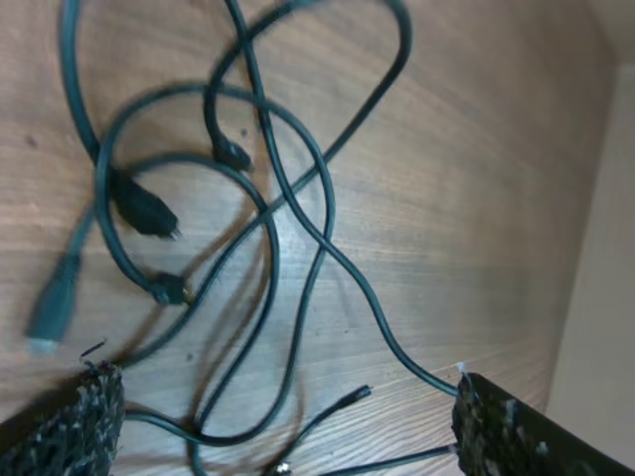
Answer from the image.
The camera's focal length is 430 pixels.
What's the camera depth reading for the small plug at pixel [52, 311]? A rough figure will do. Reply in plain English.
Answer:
Its depth is about 0.19 m.
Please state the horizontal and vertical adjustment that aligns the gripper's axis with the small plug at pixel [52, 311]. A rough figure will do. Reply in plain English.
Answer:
You'd move 0.11 m to the left and 0.04 m down.
